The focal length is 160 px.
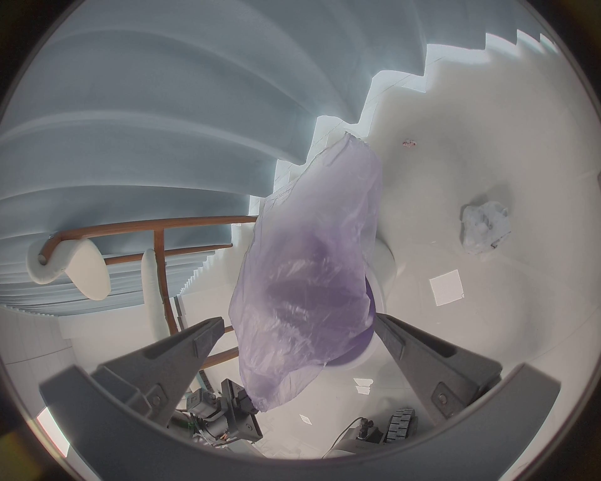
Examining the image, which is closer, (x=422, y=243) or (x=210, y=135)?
(x=210, y=135)

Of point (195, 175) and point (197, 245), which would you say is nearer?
point (195, 175)

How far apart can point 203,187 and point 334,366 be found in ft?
1.663

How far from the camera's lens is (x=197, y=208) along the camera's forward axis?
0.536 meters

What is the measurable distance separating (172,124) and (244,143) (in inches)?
6.21

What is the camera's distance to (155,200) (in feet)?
1.341

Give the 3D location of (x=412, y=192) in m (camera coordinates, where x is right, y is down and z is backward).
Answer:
(0.263, -0.112, -0.321)

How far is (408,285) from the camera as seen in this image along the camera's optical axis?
33.8 centimetres

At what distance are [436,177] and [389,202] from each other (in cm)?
12.8

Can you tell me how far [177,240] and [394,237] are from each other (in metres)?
0.821

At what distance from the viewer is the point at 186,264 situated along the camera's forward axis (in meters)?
1.056

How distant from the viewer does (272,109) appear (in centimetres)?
30.6

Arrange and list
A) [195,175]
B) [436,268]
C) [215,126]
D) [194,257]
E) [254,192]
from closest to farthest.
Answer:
[215,126]
[436,268]
[195,175]
[254,192]
[194,257]

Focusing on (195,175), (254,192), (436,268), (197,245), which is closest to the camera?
(436,268)

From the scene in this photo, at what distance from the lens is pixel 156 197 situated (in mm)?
409

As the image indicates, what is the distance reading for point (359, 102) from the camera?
11.88 inches

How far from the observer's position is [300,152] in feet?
1.398

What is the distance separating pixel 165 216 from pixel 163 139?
0.912 feet

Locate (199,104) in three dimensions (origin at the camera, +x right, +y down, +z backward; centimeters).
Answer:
(-17.3, -23.6, -20.1)

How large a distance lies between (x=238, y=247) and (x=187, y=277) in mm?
1198

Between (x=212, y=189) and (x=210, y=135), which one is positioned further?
(x=212, y=189)

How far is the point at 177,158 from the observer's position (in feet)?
1.028

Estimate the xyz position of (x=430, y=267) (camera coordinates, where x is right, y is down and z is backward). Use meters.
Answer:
(0.299, 0.062, -0.304)
